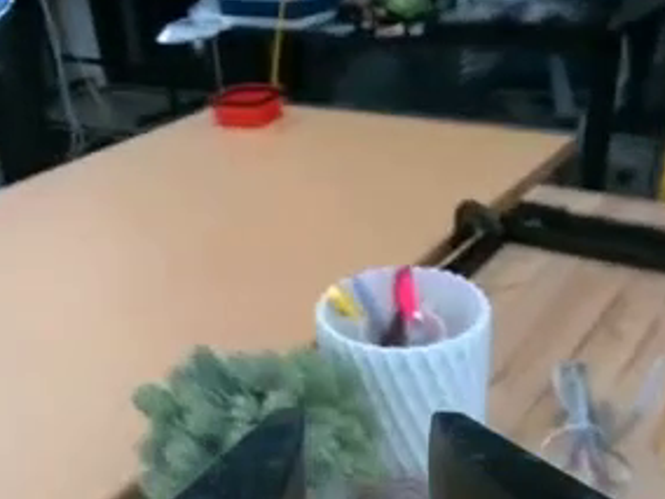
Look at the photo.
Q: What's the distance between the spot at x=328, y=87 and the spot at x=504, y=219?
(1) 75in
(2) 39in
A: 1
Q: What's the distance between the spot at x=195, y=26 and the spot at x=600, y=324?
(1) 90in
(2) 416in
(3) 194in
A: 1
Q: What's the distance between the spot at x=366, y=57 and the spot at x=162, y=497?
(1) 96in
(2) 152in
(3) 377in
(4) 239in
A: 1
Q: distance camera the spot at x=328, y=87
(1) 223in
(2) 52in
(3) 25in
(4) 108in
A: 4
